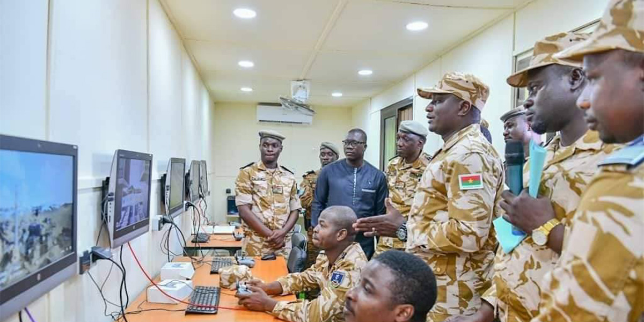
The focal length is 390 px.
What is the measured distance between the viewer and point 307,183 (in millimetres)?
4695

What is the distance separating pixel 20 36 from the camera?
103cm

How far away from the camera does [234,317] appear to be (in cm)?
171

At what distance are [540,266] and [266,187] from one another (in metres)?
2.49

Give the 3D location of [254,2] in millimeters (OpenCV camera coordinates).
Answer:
(-478, -1124, 2754)

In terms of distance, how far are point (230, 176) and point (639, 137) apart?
24.8ft

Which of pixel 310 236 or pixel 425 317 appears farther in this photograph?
pixel 310 236

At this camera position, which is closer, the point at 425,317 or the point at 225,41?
the point at 425,317

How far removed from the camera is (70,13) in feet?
4.28

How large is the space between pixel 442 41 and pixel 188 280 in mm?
2918

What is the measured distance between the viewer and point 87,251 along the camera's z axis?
138 centimetres

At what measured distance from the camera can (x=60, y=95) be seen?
4.08 ft

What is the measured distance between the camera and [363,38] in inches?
139

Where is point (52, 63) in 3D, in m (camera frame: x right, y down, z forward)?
(-0.82, -0.30, 1.19)

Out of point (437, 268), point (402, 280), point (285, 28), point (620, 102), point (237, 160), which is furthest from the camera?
point (237, 160)

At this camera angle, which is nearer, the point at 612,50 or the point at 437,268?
the point at 612,50

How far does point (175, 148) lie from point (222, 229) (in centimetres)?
136

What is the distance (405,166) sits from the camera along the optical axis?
313 cm

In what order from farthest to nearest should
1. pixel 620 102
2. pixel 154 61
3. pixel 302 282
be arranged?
pixel 154 61 > pixel 302 282 > pixel 620 102

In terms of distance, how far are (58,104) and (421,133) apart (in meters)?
2.48

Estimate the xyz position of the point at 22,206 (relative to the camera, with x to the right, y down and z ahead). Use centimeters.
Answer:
(-70, 11, 91)

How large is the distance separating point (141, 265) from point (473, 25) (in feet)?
9.72

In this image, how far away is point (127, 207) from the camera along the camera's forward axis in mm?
1651
